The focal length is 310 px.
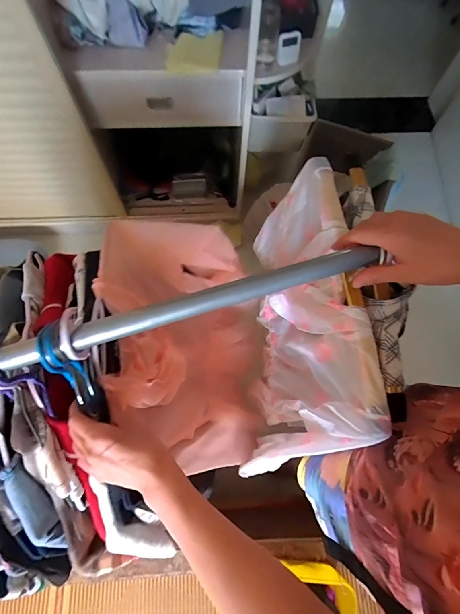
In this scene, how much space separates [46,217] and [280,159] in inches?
38.91

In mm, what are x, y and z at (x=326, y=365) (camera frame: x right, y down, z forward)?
(147, 88, 471)

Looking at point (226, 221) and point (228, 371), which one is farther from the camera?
point (226, 221)

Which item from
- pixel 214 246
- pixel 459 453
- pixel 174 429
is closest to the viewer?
pixel 459 453

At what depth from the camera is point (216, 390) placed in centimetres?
76.8

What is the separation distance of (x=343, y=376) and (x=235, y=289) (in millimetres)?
199

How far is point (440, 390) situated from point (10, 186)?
55.26 inches

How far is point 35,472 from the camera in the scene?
0.376 metres

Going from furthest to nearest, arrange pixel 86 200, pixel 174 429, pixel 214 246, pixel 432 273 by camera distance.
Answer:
pixel 86 200 → pixel 214 246 → pixel 174 429 → pixel 432 273

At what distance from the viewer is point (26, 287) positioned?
430 millimetres

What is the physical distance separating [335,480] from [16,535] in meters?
0.451

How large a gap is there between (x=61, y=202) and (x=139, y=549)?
1203 mm

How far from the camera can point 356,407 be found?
1.274ft

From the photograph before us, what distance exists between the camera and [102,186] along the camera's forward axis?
115.2 cm

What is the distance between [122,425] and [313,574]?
0.505 m

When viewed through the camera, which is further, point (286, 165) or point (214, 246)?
point (286, 165)

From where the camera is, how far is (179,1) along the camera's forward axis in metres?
0.810

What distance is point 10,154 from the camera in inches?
39.11

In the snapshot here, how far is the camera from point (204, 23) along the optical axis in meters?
0.844

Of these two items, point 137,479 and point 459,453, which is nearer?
point 459,453

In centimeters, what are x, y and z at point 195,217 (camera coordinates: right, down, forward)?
(-15.7, -40.5, 140.1)

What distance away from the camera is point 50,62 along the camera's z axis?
0.733m

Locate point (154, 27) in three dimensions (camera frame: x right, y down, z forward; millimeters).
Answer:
(-207, -767, 853)
